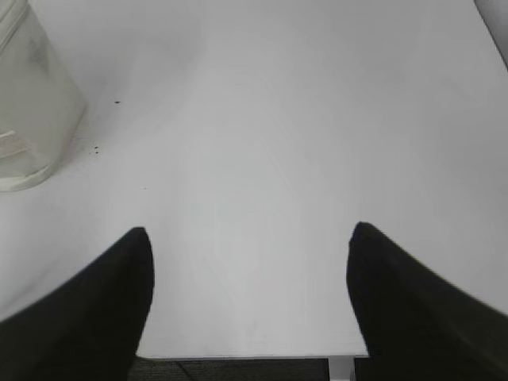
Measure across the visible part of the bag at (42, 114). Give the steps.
Physical size ≈ 14.4 cm
Edges: (42, 27), (42, 181)
Size in the image = 181 − 27 = 154 px
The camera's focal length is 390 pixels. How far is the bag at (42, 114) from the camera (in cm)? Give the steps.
Depth = focal length × physical size / size in the image = 390 × 14.4 / 154 = 36.5 cm
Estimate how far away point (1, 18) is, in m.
0.296
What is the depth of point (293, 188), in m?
0.378
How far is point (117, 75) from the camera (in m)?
0.466
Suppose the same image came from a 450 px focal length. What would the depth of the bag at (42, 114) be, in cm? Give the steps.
Depth = focal length × physical size / size in the image = 450 × 14.4 / 154 = 42.1 cm
